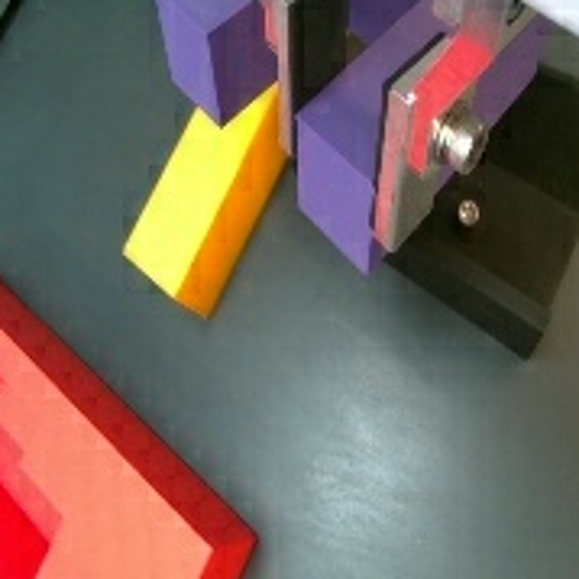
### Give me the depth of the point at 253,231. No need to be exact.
Roughly 28 centimetres from the viewpoint.

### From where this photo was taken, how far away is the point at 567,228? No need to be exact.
Roughly 23 centimetres.

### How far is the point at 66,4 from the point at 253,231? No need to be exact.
Around 21 centimetres.

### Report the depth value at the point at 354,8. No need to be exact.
Looks like 21 centimetres.

